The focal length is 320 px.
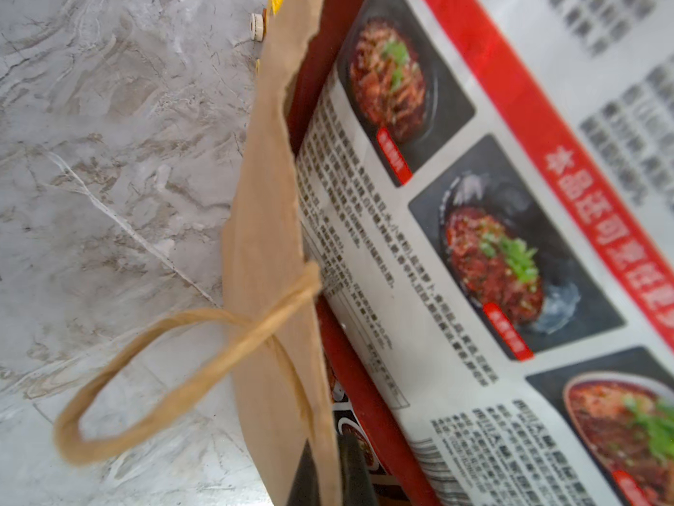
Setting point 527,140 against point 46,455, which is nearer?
point 527,140

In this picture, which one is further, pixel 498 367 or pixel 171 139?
pixel 171 139

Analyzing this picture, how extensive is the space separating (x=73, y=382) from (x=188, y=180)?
202mm

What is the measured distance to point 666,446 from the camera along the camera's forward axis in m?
0.065

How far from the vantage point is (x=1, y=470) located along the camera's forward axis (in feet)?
0.784

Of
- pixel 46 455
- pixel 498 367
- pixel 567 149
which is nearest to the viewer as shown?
pixel 567 149

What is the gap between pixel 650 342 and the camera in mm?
66

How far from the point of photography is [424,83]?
81mm

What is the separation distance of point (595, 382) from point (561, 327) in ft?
0.046

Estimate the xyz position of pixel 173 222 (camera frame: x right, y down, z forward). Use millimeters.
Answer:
(-168, -28, 330)

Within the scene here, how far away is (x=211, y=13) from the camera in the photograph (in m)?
0.412

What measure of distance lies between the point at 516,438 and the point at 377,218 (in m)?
0.072

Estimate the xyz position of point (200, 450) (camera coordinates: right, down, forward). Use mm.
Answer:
(-124, 169, 287)

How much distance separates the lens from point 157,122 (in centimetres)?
35.1

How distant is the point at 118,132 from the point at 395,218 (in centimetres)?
36.5

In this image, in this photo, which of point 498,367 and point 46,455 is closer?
point 498,367

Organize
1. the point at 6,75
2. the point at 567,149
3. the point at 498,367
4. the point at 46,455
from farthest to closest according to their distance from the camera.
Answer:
the point at 6,75 > the point at 46,455 > the point at 498,367 > the point at 567,149

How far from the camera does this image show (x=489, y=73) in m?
0.069

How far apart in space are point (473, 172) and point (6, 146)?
0.406 m

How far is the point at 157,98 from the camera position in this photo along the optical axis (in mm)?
358

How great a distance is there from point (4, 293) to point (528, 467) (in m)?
0.381

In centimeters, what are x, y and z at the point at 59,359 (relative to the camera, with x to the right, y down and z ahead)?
(-23.5, 8.5, 26.9)

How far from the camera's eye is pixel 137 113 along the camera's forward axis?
0.346 metres
